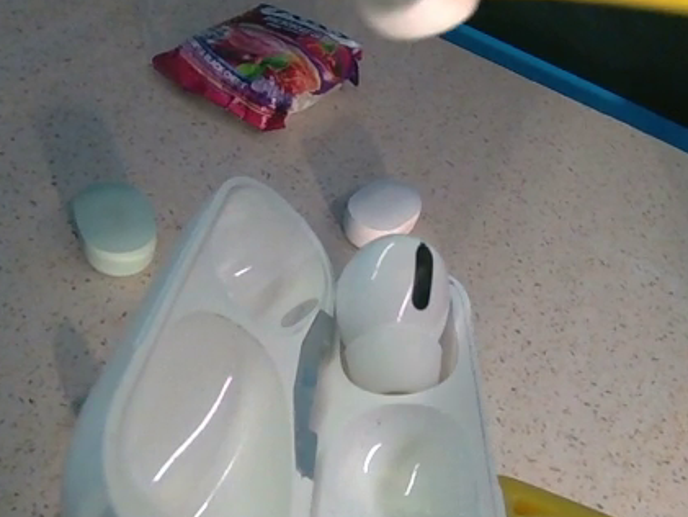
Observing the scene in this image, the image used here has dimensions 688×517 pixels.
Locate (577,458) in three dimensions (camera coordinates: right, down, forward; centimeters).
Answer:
(13.3, 11.4, 34.8)

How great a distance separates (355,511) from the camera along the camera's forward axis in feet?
0.211

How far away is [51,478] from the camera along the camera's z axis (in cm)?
28.9

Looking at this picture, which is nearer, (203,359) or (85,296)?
(203,359)

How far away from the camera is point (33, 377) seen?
12.61 inches

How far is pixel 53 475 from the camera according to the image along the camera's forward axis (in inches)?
11.42

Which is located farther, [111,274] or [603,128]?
[603,128]

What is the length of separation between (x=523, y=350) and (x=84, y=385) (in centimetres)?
25.3

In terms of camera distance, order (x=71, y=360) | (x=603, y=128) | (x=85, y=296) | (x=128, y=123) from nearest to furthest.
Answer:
1. (x=71, y=360)
2. (x=85, y=296)
3. (x=128, y=123)
4. (x=603, y=128)

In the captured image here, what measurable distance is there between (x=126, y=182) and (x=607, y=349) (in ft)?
1.100

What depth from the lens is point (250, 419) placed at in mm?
62

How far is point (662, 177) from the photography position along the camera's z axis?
1.894 feet

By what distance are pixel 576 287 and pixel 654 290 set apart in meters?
0.069

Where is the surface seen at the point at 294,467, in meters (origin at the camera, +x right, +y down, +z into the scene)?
(-0.005, 0.021, 0.063)

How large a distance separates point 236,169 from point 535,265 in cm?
22.4

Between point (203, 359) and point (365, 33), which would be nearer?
point (203, 359)

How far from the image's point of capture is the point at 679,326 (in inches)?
17.37

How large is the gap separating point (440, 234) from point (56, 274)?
0.247 metres

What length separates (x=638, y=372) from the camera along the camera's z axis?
1.322ft

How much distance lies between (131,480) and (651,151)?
2.140 feet

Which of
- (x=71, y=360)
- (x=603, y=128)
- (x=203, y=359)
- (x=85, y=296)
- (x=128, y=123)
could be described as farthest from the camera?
(x=603, y=128)

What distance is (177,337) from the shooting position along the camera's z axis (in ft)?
0.205

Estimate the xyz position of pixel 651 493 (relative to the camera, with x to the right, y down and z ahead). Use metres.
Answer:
(0.174, 0.133, 0.342)
